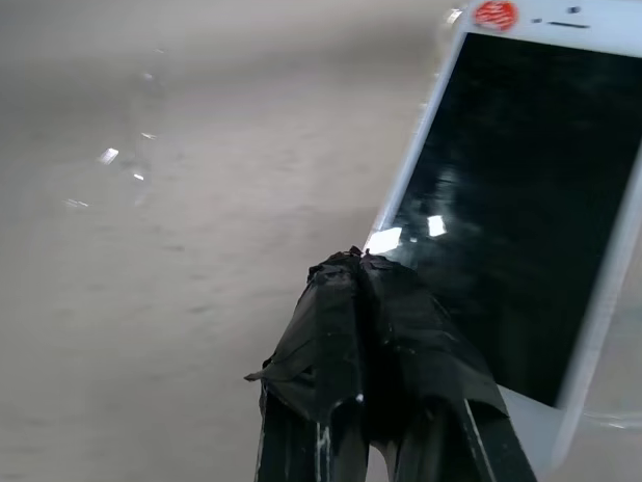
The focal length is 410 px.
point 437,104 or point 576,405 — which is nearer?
point 576,405

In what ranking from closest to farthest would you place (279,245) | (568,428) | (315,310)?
(315,310)
(568,428)
(279,245)

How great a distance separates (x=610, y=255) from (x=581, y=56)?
0.060 meters

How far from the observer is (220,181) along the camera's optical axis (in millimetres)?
164

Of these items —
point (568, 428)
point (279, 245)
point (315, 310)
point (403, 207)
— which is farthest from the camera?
point (279, 245)

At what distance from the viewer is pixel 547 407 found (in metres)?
0.093

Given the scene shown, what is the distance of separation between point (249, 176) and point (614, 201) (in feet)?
0.394

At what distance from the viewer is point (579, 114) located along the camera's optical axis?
0.112 metres

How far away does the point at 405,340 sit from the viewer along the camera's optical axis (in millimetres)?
62

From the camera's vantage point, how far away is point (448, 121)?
119 mm

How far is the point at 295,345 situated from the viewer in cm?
6.4

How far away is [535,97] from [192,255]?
123 millimetres

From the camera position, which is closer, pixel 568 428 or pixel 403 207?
pixel 568 428

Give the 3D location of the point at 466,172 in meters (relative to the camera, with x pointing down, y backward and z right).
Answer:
(-0.019, -0.113, 0.040)

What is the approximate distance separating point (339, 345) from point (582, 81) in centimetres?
10.8

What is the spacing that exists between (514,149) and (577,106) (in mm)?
22

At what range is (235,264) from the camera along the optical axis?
14.8cm

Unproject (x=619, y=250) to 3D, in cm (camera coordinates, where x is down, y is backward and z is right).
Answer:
(0.2, -9.8, 7.2)

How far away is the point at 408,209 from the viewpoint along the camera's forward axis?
11.3 cm

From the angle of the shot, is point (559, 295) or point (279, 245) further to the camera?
point (279, 245)

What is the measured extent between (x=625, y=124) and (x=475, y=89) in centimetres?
4.0

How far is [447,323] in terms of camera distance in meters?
0.067

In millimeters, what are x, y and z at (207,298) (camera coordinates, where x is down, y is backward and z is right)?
(20, -142, -40)
